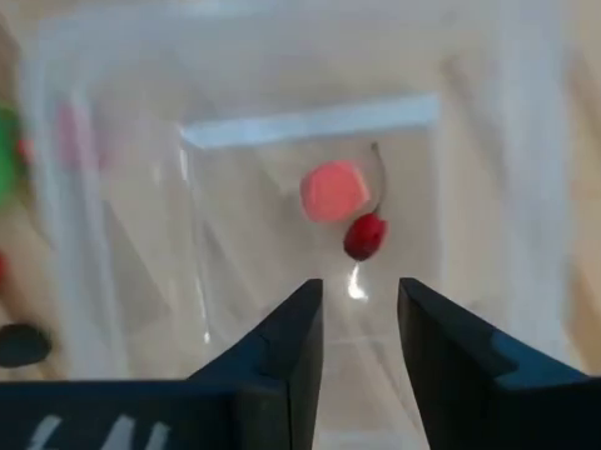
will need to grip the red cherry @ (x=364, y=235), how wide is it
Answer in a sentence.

The breadth of the red cherry @ (x=364, y=235) is about 2.2 centimetres.

